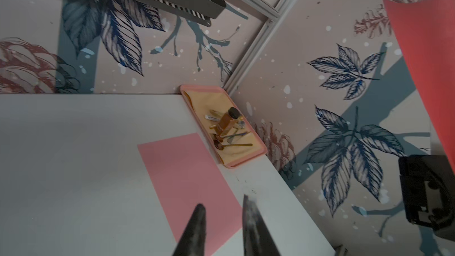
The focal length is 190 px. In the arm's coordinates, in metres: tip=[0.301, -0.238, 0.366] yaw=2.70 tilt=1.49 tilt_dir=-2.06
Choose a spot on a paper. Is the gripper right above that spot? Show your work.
Paper: at (189, 181)
Going straight down, the gripper lands: below the picture
Error right in the picture ≈ 0.092 m
Error up in the picture ≈ 0.270 m
Picture right, in the arm's axes = (cos(yaw), sin(yaw)) = (cos(2.70), sin(2.70)) = (-0.904, 0.427)
Picture up, in the arm's axes = (-sin(yaw), cos(yaw)) = (-0.427, -0.904)
Move = error right · picture right + error up · picture up = 0.092 · (-0.904, 0.427) + 0.270 · (-0.427, -0.904) = (-0.198, -0.205) m
New position = tip + move = (0.301, -0.238) + (-0.198, -0.205) = (0.103, -0.443) m
Distance to move = √((-0.198)² + (-0.205)²) = 0.285 m
Lined up (within 0.02 m)? 0.285 ≥ 0.02, so no
